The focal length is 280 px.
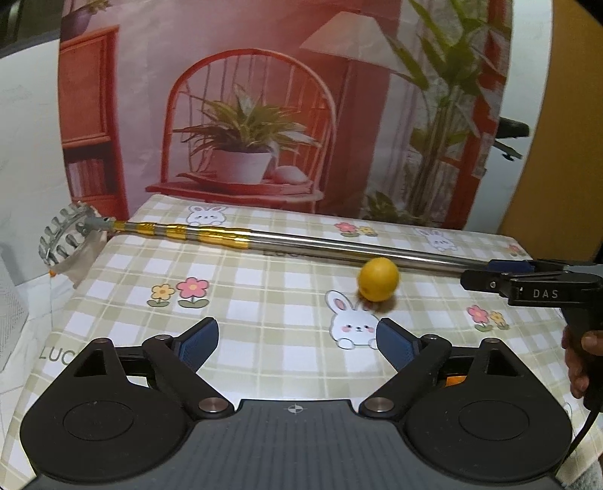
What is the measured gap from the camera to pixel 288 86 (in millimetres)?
554

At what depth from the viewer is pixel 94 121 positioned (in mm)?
510

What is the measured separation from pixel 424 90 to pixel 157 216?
26.89 inches

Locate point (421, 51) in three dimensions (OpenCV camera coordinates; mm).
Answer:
(308, -503, 508)

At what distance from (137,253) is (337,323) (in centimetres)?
30.5

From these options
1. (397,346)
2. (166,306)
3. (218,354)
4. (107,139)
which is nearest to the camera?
(397,346)

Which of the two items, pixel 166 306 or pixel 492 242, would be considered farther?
pixel 492 242

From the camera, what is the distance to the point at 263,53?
0.499 meters

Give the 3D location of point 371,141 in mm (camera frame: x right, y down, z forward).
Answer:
(191, -286, 655)

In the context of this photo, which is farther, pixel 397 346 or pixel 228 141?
pixel 228 141

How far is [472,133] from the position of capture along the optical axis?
0.641 m

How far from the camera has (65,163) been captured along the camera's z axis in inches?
21.77

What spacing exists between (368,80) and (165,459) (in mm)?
713

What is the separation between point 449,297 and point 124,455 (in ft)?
1.454

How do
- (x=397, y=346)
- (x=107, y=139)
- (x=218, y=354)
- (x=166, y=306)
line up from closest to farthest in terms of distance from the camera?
(x=397, y=346) < (x=218, y=354) < (x=166, y=306) < (x=107, y=139)

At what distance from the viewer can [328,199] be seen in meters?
0.744

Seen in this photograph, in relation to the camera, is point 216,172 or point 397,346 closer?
point 397,346

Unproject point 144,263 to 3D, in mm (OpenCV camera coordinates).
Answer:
(-218, 11, 363)

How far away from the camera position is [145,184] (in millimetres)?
644

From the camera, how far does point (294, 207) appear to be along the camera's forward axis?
741 millimetres

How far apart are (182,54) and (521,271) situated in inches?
28.26

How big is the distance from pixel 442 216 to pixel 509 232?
0.223 meters

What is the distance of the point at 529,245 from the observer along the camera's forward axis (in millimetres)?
579
